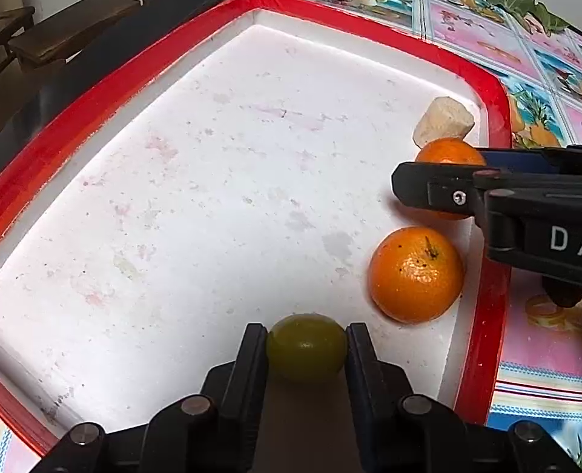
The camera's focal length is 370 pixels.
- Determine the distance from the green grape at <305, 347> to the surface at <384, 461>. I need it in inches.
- It comes to 1.9 inches.
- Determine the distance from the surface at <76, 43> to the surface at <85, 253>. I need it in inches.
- It comes to 38.0 inches.
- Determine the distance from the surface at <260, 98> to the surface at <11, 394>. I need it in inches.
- It comes to 7.7 inches.
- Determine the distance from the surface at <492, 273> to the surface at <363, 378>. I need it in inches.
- It comes to 3.2 inches.
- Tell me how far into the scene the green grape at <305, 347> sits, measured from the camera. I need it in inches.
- Its depth is about 4.3 inches.
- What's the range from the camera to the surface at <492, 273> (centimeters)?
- 13.7 centimeters from the camera.
